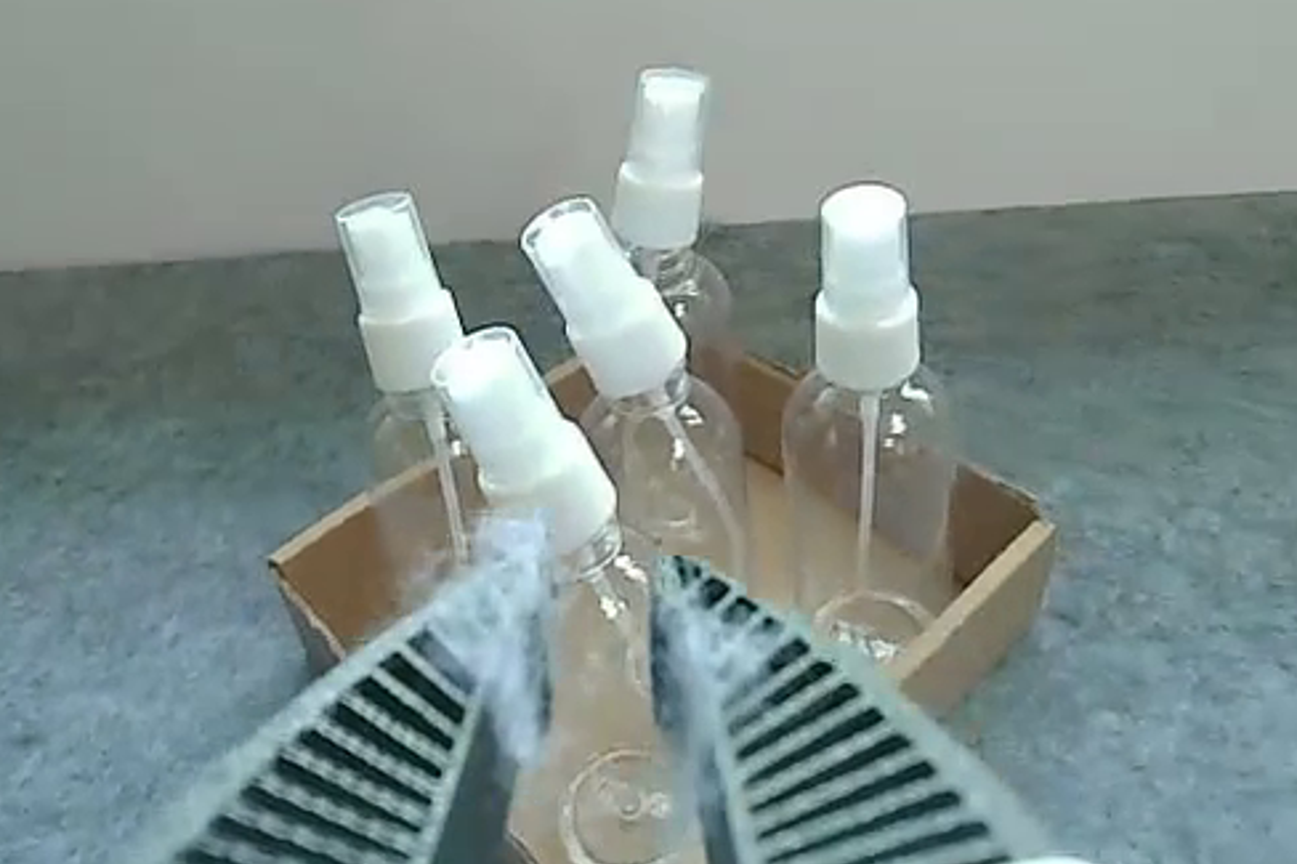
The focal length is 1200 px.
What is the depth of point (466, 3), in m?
0.48
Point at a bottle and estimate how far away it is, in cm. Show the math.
Location: (865, 439)
Opposite edges: (783, 431), (947, 416)
Apparent span = √((947 − 783)² + (431 − 416)²) = 165 px
Actual span ≈ 4.0 cm
Depth = focal length × actual span / apparent span = 1200 × 4.0 / 165 = 29.1 cm
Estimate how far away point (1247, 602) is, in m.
0.33
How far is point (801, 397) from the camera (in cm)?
29.1
